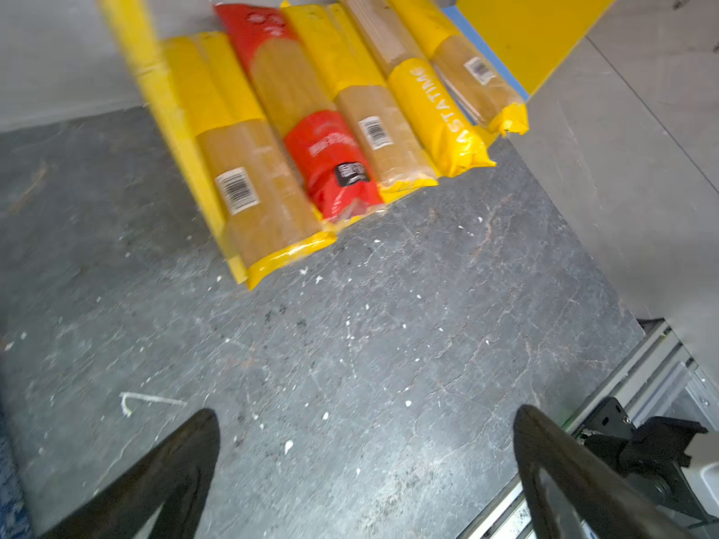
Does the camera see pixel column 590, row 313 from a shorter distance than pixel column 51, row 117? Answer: No
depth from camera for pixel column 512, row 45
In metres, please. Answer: 0.450 m
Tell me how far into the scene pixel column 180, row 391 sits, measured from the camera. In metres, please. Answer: 0.366 m
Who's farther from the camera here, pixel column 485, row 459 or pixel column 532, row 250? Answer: Pixel column 532, row 250
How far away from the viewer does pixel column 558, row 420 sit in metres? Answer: 0.460 m
